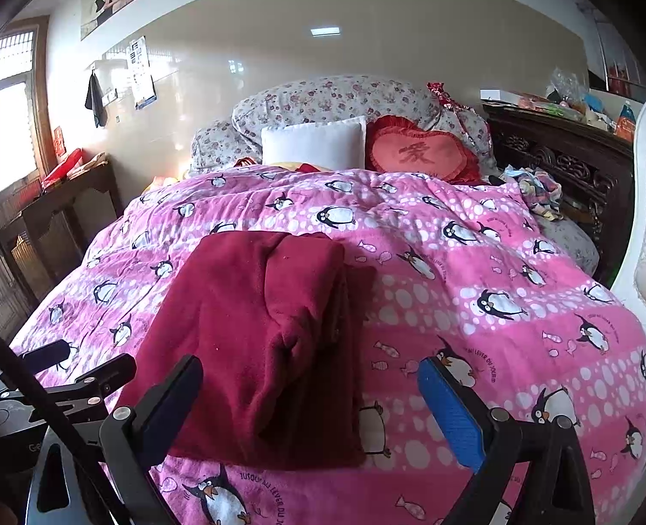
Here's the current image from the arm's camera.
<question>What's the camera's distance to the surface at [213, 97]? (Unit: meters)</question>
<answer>1.183</answer>
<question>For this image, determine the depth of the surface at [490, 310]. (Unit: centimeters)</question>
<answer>24.2</answer>
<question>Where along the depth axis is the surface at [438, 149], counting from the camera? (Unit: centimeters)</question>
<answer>80.9</answer>
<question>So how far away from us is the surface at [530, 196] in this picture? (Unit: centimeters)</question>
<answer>52.8</answer>
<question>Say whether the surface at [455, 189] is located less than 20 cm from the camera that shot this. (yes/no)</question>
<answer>no</answer>
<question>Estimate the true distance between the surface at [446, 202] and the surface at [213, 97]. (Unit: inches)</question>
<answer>54.0</answer>
